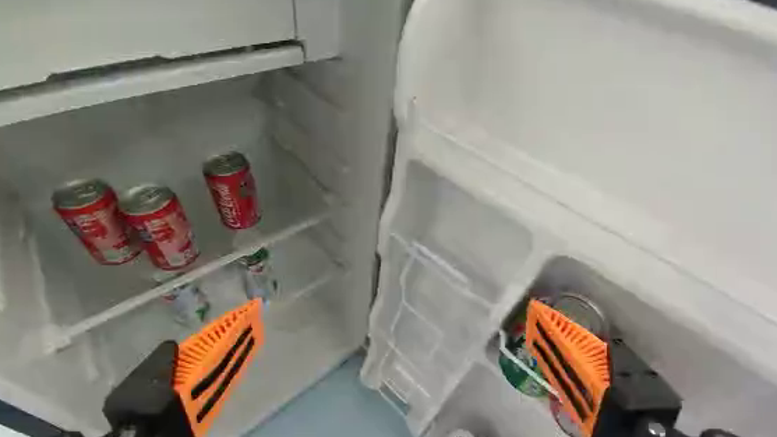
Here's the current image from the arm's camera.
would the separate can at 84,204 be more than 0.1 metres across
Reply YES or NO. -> NO
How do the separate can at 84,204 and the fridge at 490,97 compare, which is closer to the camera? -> the fridge
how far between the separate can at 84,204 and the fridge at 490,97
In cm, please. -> about 44.6 centimetres
